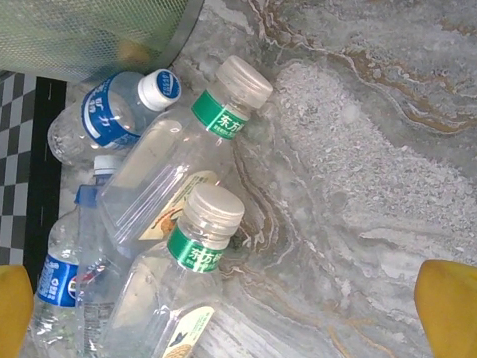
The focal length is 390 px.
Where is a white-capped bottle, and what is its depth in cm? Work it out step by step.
Location: (166, 304)
Edge pixels: (132, 266), (217, 303)
Size in the image = √((217 − 132)² + (303 − 266)²) = 93 px
True size ≈ 6.7 cm
Distance = focal length × true size ÷ size in the image = 390 × 6.7 ÷ 93 = 28.1 cm
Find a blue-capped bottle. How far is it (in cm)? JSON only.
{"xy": [115, 113], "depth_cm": 32.6}
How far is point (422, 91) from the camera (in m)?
0.22
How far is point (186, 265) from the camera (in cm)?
26.3
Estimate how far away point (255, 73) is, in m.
0.27
